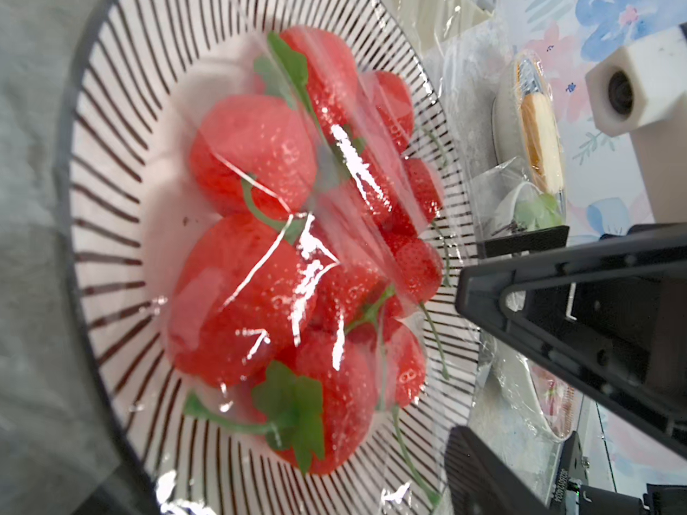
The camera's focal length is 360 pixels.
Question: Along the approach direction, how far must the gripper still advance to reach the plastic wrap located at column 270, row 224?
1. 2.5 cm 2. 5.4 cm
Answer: 1.

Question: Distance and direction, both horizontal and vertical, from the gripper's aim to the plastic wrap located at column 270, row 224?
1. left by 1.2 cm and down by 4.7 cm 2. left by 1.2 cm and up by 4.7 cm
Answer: 2.

